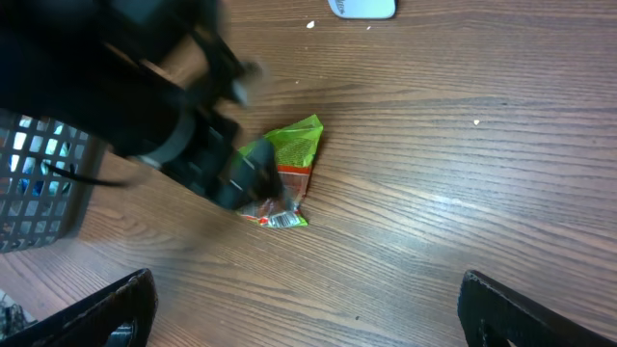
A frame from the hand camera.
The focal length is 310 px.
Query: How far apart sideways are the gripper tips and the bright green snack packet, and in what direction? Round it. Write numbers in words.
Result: four centimetres left
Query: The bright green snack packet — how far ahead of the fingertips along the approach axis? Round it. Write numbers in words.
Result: twenty-seven centimetres
